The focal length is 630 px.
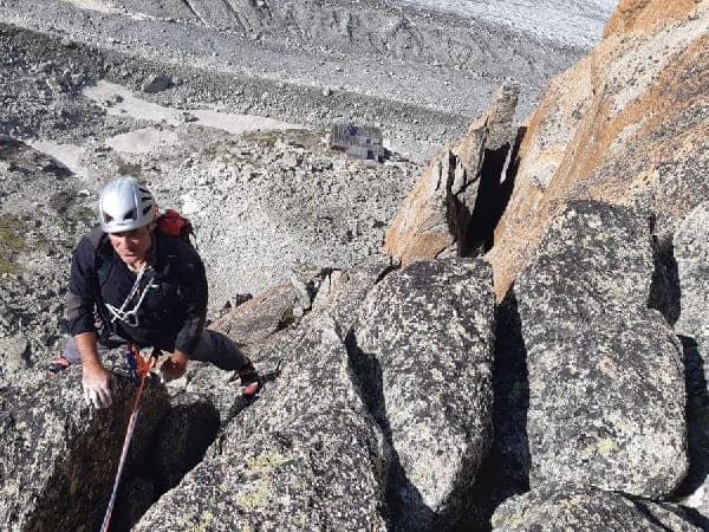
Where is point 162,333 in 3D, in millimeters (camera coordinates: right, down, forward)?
(-2726, 965, 9016)

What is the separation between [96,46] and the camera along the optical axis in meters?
44.6

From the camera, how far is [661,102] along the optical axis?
45.5 feet

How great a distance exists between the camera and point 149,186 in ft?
114

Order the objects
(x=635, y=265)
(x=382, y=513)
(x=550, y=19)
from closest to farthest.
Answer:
(x=382, y=513), (x=635, y=265), (x=550, y=19)

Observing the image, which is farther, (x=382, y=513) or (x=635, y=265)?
(x=635, y=265)

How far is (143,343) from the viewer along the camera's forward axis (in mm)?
9055

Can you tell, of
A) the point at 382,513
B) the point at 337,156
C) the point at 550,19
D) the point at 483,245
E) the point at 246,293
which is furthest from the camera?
the point at 550,19

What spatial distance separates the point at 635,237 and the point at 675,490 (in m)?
3.44

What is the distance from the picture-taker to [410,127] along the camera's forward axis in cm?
4638

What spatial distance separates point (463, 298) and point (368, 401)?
1.66m

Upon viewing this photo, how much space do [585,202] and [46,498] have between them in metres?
7.40

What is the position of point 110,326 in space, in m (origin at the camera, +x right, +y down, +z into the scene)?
(-3.40, 0.85, 8.85)

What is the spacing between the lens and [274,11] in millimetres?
57000

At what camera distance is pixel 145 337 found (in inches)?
352

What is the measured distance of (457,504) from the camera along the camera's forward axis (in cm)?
627

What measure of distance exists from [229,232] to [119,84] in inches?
785

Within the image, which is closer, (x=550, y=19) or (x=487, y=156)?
(x=487, y=156)

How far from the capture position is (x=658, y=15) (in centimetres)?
1775

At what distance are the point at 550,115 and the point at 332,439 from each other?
1728 cm

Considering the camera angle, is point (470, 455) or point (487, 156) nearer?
point (470, 455)

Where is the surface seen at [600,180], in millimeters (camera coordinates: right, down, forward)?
(4677, -1626, 12055)

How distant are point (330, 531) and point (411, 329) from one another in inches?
103
